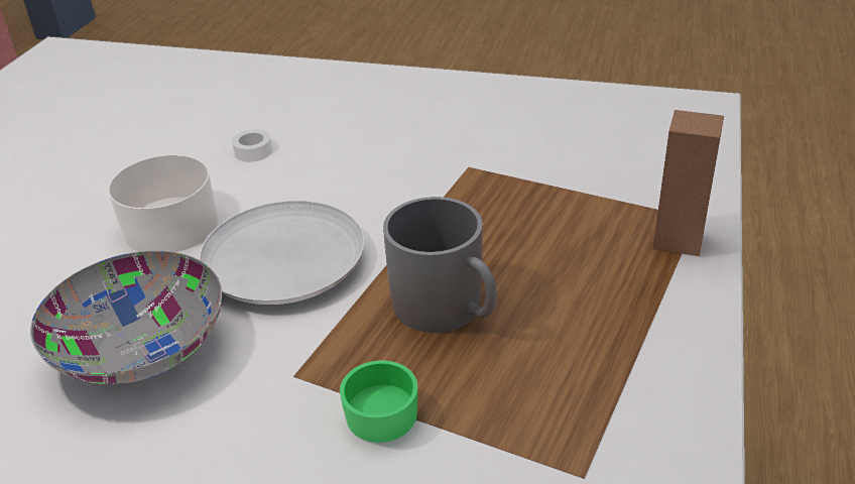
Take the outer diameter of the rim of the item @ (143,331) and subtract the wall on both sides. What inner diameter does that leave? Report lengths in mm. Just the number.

168

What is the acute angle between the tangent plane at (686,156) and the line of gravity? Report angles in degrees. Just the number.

0

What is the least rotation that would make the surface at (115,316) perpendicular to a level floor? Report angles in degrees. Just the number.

54

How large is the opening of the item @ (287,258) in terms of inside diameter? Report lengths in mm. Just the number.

170

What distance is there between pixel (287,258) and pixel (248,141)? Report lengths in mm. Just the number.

259

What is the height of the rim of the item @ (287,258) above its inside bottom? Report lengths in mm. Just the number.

16

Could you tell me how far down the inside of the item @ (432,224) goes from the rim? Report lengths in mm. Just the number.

90

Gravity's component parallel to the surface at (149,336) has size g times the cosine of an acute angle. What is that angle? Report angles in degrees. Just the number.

90

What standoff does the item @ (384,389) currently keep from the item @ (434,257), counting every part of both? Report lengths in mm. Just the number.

75

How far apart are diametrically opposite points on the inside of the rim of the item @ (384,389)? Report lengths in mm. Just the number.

58

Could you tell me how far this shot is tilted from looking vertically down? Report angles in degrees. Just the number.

53

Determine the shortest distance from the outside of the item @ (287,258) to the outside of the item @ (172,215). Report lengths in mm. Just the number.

19

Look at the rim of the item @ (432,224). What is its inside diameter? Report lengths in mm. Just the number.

84

